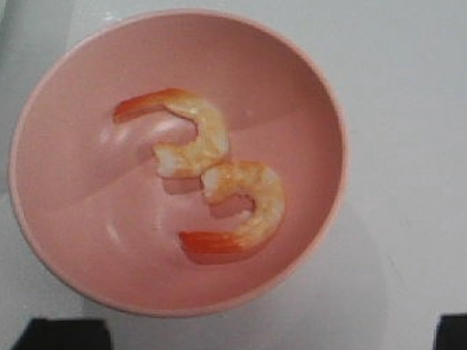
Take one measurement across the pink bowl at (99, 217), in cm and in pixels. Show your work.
Physical size ~ 13.2 cm
Edge pixels: (10, 163), (346, 163)
Size in the image = 346 - 10 = 336 px
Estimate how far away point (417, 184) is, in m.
0.332
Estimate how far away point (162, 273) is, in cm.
30.1
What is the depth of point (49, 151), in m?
0.292
